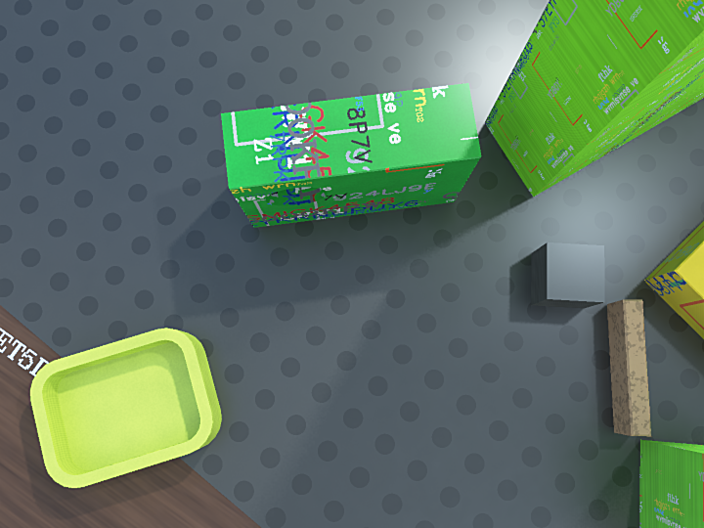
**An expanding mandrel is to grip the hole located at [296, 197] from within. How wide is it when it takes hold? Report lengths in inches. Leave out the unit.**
1.0

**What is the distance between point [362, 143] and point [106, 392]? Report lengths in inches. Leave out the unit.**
6.3

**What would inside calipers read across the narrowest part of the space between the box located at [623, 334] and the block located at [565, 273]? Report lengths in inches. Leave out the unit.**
0.4

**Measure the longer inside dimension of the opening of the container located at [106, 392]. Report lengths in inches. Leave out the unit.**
2.4

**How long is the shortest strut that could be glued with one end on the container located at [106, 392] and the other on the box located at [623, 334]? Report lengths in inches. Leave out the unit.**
7.0

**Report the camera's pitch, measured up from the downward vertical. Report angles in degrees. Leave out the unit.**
10

